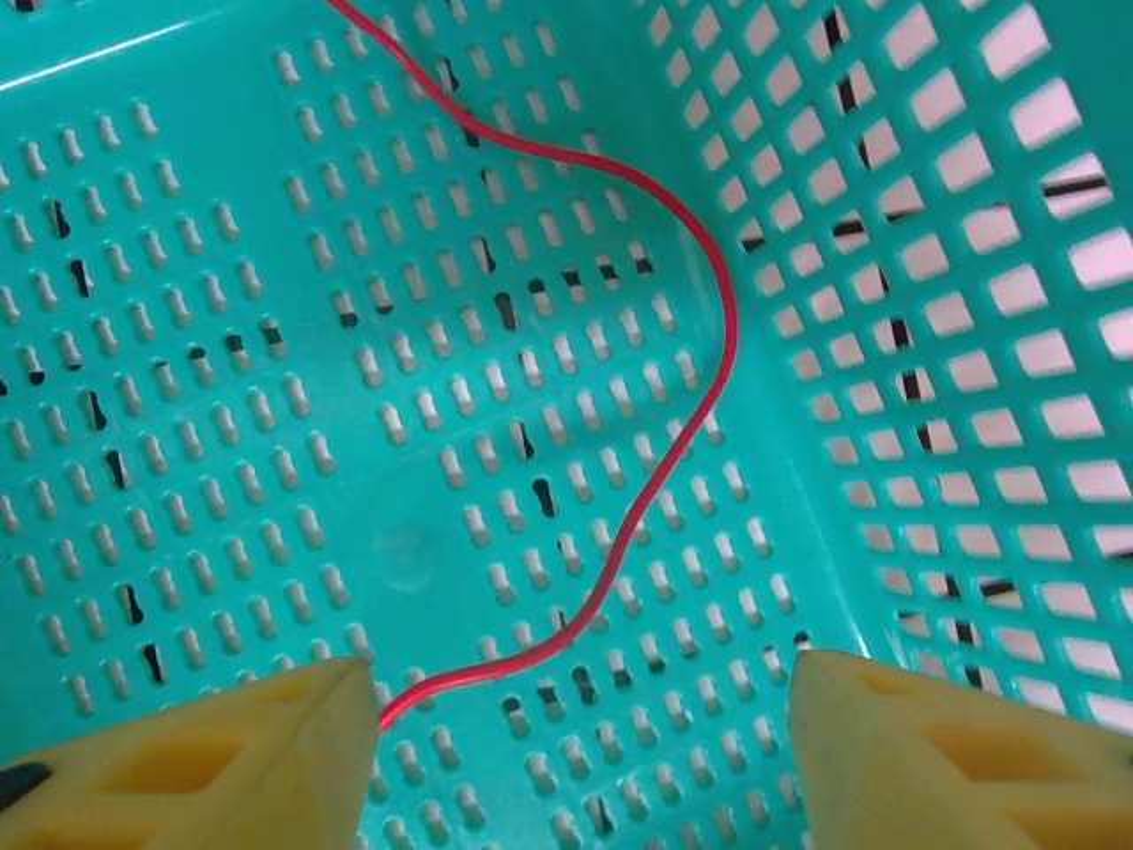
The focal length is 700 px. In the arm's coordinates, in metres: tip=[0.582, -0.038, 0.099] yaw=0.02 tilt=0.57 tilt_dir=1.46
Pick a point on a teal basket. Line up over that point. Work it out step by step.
Teal basket: pixel (213, 356)
Spot straight below the gripper: (553, 606)
Gap right in the picture ≈ -0.081 m
Gap up in the picture ≈ 0.061 m
Picture right, in the arm's axes = (cos(yaw), sin(yaw)) = (cos(0.02), sin(0.02)) = (1.000, 0.020)
Picture up, in the arm's axes = (-sin(yaw), cos(yaw)) = (-0.020, 1.000)
Move = gap right × picture right + gap up × picture up = -0.081 × (1.000, 0.020) + 0.061 × (-0.020, 1.000) = (-0.082, 0.059) m
New position = tip + move = (0.582, -0.038) + (-0.082, 0.059) = (0.500, 0.021) m
Length of the move = √((-0.082)² + 0.059²) = 0.101 m
Already lined up (within 0.02 m)? 0.101 ≥ 0.02, so no
